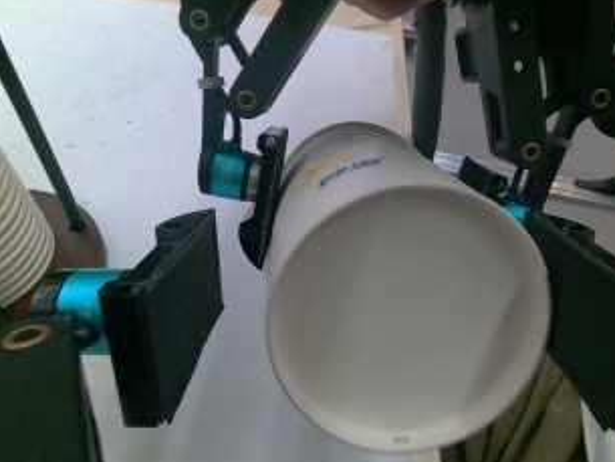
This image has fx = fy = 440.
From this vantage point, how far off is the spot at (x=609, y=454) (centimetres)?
25.1 cm or so.

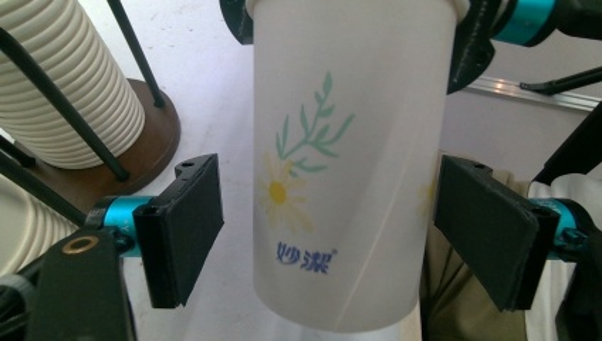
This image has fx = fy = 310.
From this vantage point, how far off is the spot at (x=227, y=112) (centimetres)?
24.7 cm or so.

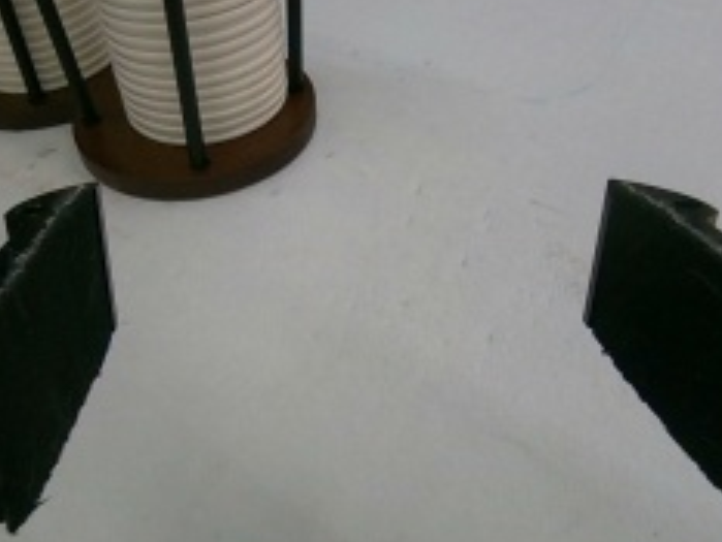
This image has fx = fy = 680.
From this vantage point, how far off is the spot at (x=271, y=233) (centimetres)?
24.8 cm or so.

